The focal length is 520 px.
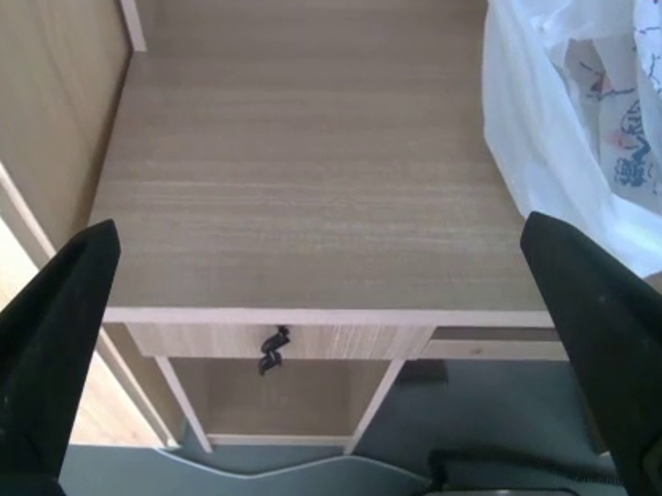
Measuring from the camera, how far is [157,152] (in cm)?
48.5

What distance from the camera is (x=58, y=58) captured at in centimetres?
39.6

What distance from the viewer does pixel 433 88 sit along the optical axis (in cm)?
57.7

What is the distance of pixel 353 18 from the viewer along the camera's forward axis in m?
0.638

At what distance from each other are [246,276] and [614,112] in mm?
408

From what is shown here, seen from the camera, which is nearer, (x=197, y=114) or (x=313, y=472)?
(x=197, y=114)

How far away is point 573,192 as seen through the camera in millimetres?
407

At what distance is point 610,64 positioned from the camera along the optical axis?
1.880 feet

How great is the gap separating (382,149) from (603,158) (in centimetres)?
21.3

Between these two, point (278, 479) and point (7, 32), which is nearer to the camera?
point (7, 32)

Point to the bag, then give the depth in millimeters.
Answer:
[603, 104], 570 millimeters

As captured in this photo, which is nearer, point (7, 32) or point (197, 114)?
point (7, 32)

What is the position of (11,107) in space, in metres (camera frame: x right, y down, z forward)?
(-0.215, -0.095, 0.331)

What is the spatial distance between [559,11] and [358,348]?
414 millimetres

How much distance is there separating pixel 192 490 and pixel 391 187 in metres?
0.775

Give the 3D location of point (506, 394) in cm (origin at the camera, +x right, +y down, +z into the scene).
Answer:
(36.2, 30.8, 113.7)

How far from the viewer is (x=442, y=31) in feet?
2.095

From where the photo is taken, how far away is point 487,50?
520 mm
